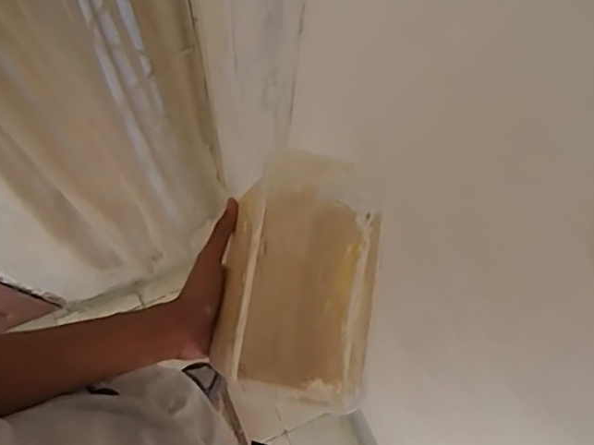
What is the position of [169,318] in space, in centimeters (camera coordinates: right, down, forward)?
(-11.5, 8.7, 53.2)

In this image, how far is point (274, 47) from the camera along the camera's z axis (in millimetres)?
964

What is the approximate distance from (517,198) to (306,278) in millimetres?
218

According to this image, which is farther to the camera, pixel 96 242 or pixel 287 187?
pixel 96 242

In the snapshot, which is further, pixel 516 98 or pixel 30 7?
pixel 30 7

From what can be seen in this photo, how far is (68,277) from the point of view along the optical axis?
1515mm

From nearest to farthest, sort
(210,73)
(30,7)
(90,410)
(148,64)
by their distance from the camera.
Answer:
1. (90,410)
2. (30,7)
3. (148,64)
4. (210,73)

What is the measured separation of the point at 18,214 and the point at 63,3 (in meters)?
0.581

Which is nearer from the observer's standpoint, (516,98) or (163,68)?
(516,98)

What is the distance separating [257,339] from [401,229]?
194 millimetres

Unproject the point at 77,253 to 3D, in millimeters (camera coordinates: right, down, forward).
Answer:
(-526, 74, 1402)

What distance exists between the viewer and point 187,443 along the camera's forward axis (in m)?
0.500

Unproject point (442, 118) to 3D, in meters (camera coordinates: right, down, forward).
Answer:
(0.140, -0.100, 0.582)

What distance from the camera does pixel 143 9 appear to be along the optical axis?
784mm

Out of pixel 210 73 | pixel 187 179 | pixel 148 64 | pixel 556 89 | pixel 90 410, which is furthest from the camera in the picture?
pixel 187 179

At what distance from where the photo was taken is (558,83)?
1.744 feet

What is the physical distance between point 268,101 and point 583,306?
72.0 cm

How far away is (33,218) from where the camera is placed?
1.170 m

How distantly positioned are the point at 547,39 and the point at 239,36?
1.685 feet

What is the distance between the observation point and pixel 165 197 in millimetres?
1265

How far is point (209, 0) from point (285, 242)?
405mm

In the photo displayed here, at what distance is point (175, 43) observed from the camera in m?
0.879

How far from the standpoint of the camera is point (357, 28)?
0.906m
